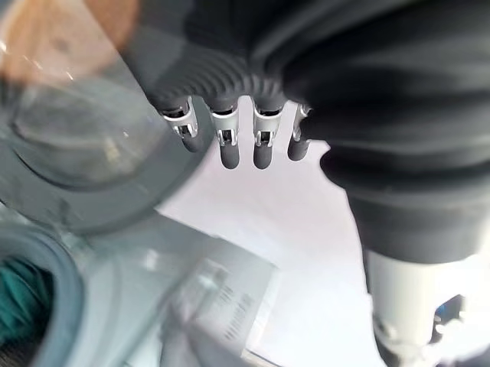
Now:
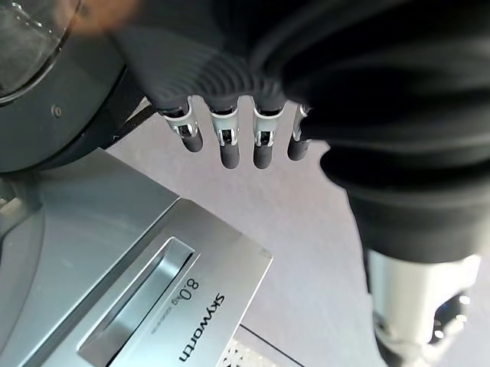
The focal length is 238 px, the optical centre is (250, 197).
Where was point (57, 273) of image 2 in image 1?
[135, 293]
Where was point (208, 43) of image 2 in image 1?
on the gripper
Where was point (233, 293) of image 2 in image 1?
[254, 295]
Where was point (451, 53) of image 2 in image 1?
on the gripper
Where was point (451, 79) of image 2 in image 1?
on the gripper
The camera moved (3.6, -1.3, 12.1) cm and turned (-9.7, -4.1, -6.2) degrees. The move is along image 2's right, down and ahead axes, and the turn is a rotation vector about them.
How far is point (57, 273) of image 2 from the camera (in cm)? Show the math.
Match in image 1: (135, 293)
Lens distortion: small
Without the rotation = (135, 293) rotated by (9.7, 4.1, 6.2) degrees = (153, 236)
Disparity in x = 153 − 57 = 96 px
Pixels from centre = 153 − 250 = -97 px
Depth = (focal length × move right − pixels from centre × move ahead) ÷ disparity = (238 × 3.6 − (-97) × 12.1) ÷ 96 = (856.8 − (-1173.7)) ÷ 96 = 2030.5 ÷ 96 = 21.2 cm
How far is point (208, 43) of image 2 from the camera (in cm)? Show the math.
Match in image 1: it moves with the camera, so can't triangulate
Depth ≈ 6.7 cm
